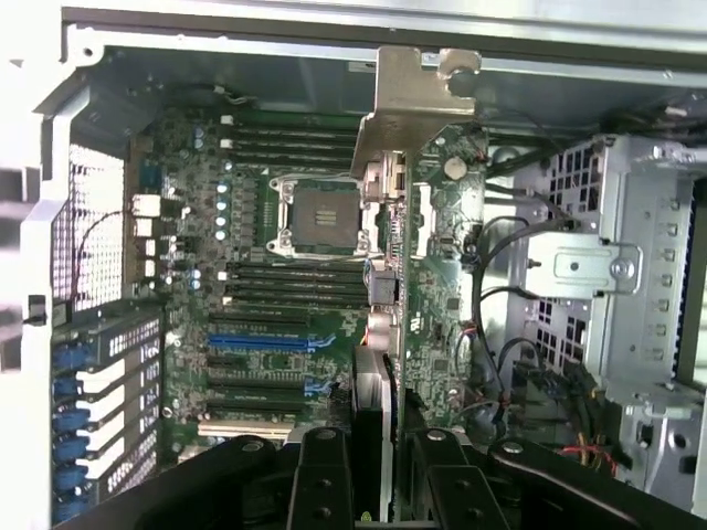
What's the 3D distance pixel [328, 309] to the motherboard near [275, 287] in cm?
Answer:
About 5.2 centimeters.
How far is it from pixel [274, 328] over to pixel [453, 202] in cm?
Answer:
About 19.8 centimeters.
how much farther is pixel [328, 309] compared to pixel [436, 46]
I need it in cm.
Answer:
About 15.9 centimeters.
